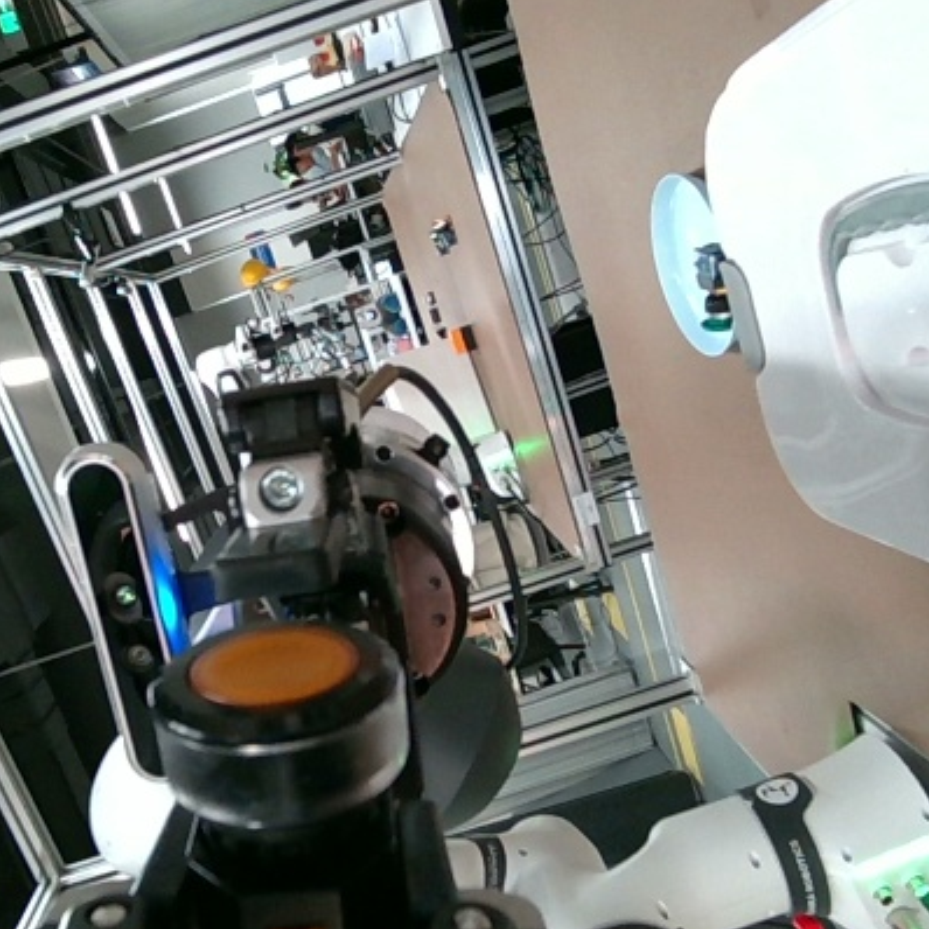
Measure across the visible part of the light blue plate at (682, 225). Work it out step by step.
Real size ≈ 17.3 cm
Opposite edges: (676, 177), (701, 350)
Apparent size = √((701 - 676)² + (350 - 177)²) = 175 px
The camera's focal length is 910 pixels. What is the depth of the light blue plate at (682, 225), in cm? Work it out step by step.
Depth = focal length · real size / apparent size = 910 · 17.3 / 175 = 90.0 cm
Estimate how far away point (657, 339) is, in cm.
114.4
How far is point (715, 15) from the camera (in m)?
0.74
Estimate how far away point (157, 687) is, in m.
0.13
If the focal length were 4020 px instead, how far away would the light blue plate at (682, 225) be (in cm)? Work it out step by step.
Depth = focal length · real size / apparent size = 4020 · 17.3 / 175 = 397.4 cm
